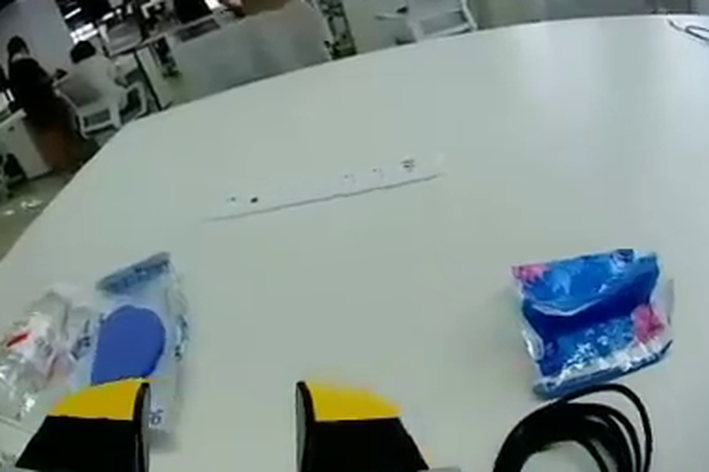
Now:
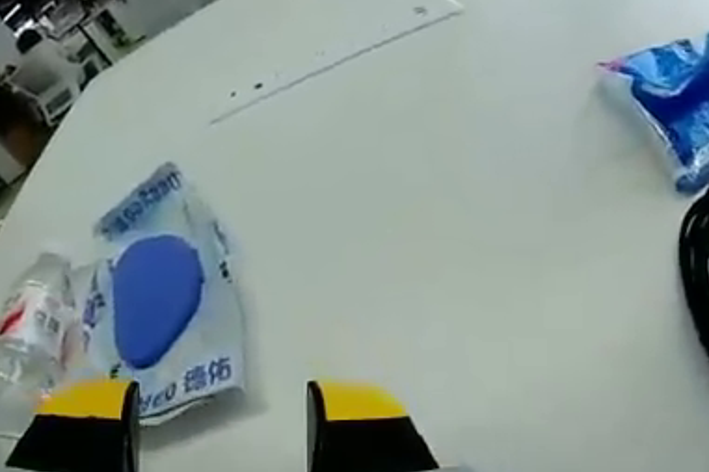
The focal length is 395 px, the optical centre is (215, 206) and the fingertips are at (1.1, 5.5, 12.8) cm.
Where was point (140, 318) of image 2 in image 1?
[112, 363]
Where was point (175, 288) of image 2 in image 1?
[142, 351]
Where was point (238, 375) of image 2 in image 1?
[165, 424]
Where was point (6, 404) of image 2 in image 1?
out of view
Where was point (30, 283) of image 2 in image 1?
[37, 314]
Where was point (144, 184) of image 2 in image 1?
[141, 263]
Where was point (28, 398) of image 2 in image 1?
[16, 397]
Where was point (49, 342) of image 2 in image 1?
[41, 361]
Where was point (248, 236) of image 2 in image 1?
[207, 330]
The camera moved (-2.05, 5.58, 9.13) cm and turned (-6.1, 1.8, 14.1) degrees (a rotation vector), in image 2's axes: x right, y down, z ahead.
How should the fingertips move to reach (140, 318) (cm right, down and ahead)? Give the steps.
In image 1: (112, 363)
Lens distortion: too large to triangulate
Depth ≈ 25.5 cm
Right of the camera ≈ -5.0 cm
Down from the camera ≈ 7.6 cm
From the fingertips = (right, down, depth) - fingertips = (-5.0, 7.6, 25.5) - (1.1, 5.5, 12.8) = (-6.1, 2.1, 12.7) cm
If I closed now, would that point be between the fingertips? no
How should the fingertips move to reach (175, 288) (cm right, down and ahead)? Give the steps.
In image 1: (142, 351)
Lens distortion: too large to triangulate
Depth ≈ 25.3 cm
Right of the camera ≈ -2.6 cm
Down from the camera ≈ 5.4 cm
From the fingertips = (right, down, depth) - fingertips = (-2.6, 5.4, 25.3) - (1.1, 5.5, 12.8) = (-3.7, -0.1, 12.5) cm
If I closed now, would that point be between the fingertips? no
